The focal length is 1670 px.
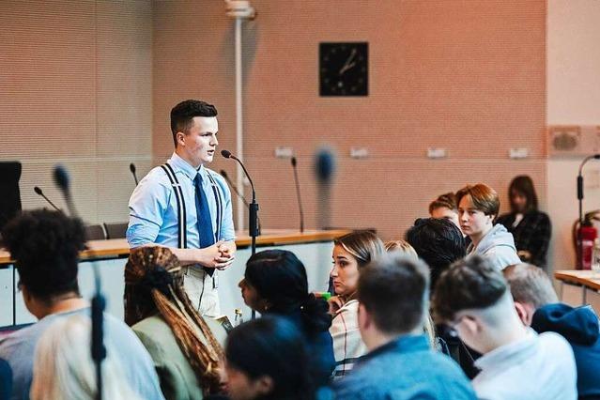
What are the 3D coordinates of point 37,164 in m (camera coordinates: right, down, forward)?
(-2.06, -0.28, 13.07)

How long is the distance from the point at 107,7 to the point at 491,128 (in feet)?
11.1

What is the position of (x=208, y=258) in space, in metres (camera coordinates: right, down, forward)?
(-0.37, 0.24, 6.71)

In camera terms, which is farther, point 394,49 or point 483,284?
point 394,49

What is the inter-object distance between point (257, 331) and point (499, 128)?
35.8ft

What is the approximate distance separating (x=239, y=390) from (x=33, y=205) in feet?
31.9

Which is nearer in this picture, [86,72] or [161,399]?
[161,399]

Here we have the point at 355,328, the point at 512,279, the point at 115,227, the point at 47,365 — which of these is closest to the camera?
the point at 47,365

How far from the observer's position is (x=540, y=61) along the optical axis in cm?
1397

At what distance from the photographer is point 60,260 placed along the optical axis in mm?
4189

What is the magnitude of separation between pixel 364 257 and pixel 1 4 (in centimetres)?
731

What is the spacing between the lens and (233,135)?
14717mm

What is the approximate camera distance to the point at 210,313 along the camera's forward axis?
6953 mm

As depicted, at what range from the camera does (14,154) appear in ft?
42.1

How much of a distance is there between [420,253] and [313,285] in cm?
622

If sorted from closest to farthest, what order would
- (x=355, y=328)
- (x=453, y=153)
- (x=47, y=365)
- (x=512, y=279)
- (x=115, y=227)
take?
1. (x=47, y=365)
2. (x=512, y=279)
3. (x=355, y=328)
4. (x=115, y=227)
5. (x=453, y=153)

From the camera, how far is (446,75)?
14.2m

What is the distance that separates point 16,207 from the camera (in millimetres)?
10734

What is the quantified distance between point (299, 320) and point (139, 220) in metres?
1.95

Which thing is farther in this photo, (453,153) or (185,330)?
(453,153)

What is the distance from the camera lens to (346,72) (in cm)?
1439

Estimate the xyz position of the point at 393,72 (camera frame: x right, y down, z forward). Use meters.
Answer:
(0.81, -1.09, 14.30)

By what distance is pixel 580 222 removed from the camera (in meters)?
13.3
